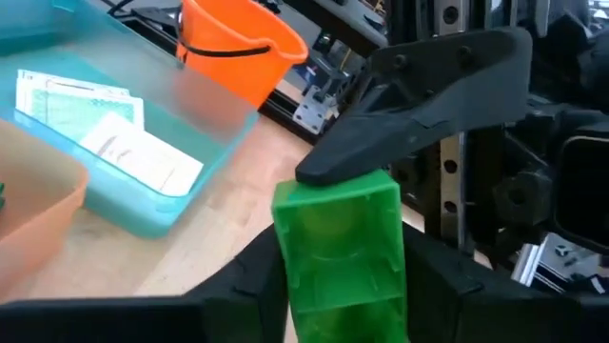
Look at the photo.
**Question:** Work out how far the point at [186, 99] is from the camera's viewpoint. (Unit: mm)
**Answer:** 371 mm

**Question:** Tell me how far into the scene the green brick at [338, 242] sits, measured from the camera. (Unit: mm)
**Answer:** 85 mm

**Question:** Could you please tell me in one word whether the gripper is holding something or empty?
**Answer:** Holding

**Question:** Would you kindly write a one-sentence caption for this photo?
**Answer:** A black robotic gripper works above a table with colourful plastic containers nearby.

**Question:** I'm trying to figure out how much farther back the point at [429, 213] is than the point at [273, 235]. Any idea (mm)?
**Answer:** 67 mm

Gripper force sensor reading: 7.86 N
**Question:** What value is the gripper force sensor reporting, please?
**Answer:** It reads 7.86 N.

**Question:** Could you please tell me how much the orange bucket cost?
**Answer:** Sorry, the photo can't show its price.

